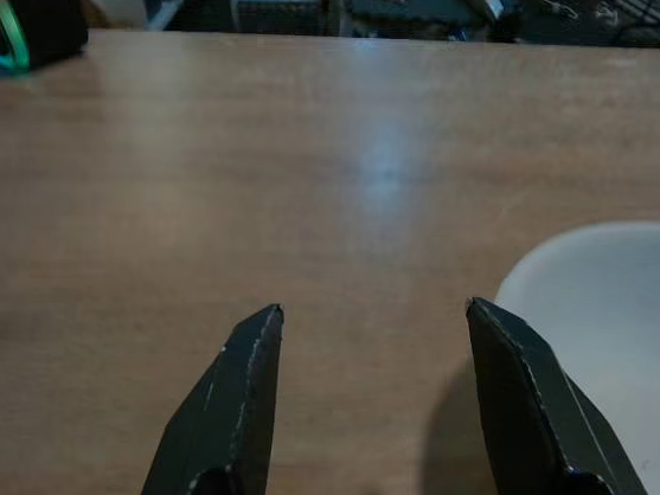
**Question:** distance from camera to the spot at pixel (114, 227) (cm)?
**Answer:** The z-distance from the camera to the spot at pixel (114, 227) is 23.6 centimeters.

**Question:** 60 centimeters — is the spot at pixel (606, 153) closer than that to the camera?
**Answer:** Yes

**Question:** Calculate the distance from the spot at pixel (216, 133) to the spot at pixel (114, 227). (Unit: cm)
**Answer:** Between the spot at pixel (216, 133) and the spot at pixel (114, 227), the distance is 10.1 centimeters.

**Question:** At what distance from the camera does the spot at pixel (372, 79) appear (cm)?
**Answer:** The spot at pixel (372, 79) is at a depth of 38.0 centimeters.

